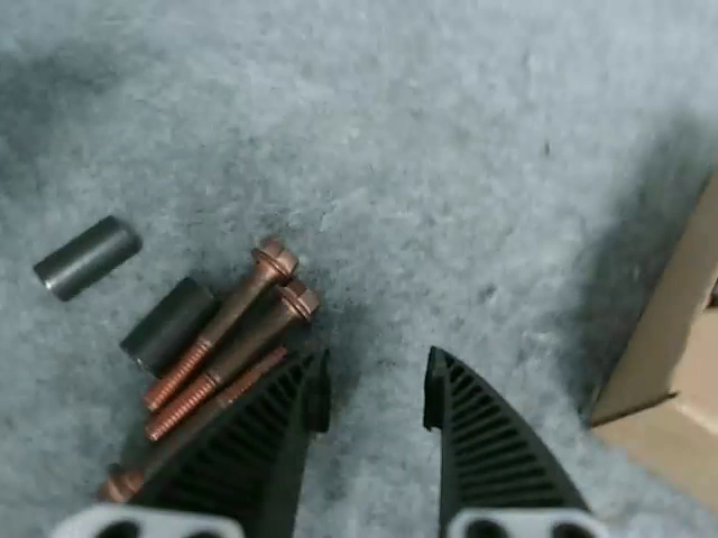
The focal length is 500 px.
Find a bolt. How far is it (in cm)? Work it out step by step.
Location: (297, 305)
Edges: (177, 424), (308, 289)
Apparent size = √((308 − 177)² + (424 − 289)²) = 188 px
Actual size ≈ 6.3 cm
Distance = focal length × actual size / apparent size = 500 × 6.3 / 188 = 16.8 cm
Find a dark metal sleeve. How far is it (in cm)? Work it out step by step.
Location: (79, 263)
Edges: (76, 238), (102, 277)
Apparent size = √((102 − 76)² + (277 − 238)²) = 47 px
Actual size ≈ 1.7 cm
Distance = focal length × actual size / apparent size = 500 × 1.7 / 47 = 18.1 cm
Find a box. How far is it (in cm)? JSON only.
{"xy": [656, 406], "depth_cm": 13.6}
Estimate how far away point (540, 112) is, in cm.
24.4
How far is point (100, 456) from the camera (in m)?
0.168
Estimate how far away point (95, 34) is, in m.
0.253
